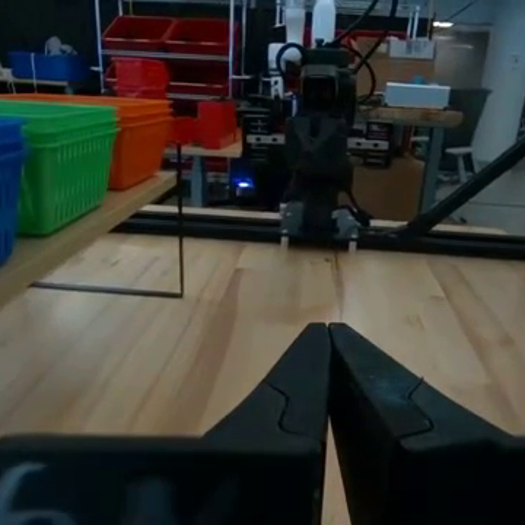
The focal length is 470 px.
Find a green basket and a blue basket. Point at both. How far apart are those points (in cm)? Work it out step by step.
Green basket: at (69, 130), depth ~ 28.0 cm
Blue basket: at (61, 67), depth ~ 414.1 cm
Difference across the image ~ 252.8 cm
Depth difference = 414.1 - 28.0 = 386.1 cm
Distance = sqrt(difference across the image**2 + depth difference**2) = sqrt(252.8**2 + 386.1**2) = 461.5 cm
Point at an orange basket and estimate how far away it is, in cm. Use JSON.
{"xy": [146, 121], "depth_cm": 41.4}
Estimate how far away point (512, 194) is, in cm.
381.4
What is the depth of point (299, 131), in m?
0.542
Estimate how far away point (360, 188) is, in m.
2.619
